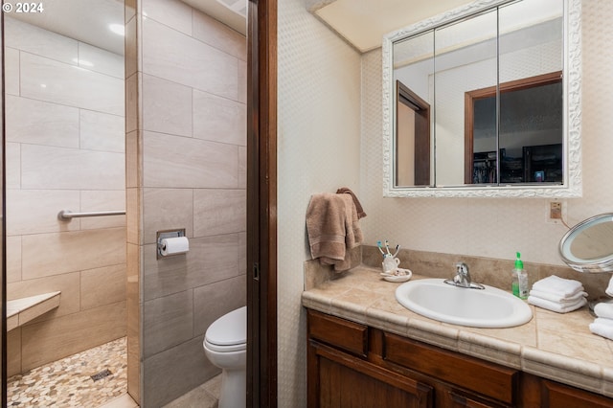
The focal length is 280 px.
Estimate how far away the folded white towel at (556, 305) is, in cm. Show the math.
Endpoints: (527, 301), (586, 303)
Physical size ≈ 21.8 cm
Size in pixels = √((586 - 527)² + (303 - 301)²) = 59 px
Depth = focal length × physical size / size in pixels = 280 × 21.8 / 59 = 103.5 cm
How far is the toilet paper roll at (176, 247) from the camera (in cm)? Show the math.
Endpoints: (160, 247), (189, 244)
Physical size ≈ 17.0 cm
Size in pixels = √((189 - 160)² + (247 - 244)²) = 29 px
Depth = focal length × physical size / size in pixels = 280 × 17.0 / 29 = 164.1 cm
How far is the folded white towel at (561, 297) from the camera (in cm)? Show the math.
Endpoints: (529, 295), (588, 295)
Physical size ≈ 21.6 cm
Size in pixels = 588 - 529 = 59 px
Depth = focal length × physical size / size in pixels = 280 × 21.6 / 59 = 102.5 cm
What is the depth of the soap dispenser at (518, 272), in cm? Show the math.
Endpoints: (520, 252), (520, 298)
Physical size ≈ 19.3 cm
Size in pixels = 298 - 252 = 46 px
Depth = focal length × physical size / size in pixels = 280 × 19.3 / 46 = 117.5 cm
